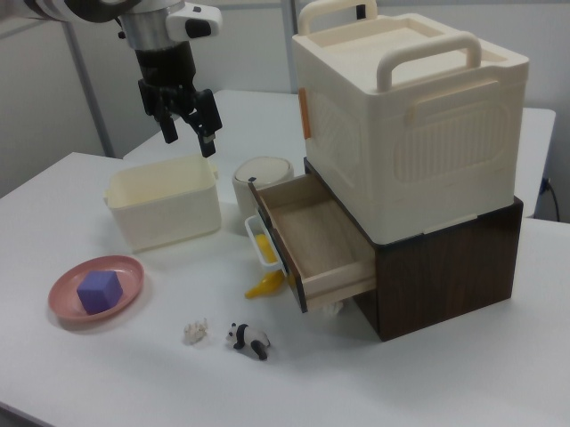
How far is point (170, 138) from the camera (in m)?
0.86
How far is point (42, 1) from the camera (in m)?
0.62
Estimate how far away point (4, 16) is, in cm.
64.7
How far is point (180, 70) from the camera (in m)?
0.74
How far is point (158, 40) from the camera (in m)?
0.70
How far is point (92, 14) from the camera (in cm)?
61.3
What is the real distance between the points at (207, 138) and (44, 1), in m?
0.27
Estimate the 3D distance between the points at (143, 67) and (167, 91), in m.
0.05
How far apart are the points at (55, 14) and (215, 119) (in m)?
0.24
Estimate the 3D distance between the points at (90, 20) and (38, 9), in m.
0.08
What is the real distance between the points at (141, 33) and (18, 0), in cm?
14.5
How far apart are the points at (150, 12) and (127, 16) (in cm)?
3.1
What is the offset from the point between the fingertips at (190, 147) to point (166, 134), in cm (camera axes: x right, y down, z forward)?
-4.0, -2.1, 1.2
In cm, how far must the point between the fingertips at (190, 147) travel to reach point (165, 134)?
4.7
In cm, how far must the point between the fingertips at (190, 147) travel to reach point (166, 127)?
5.0
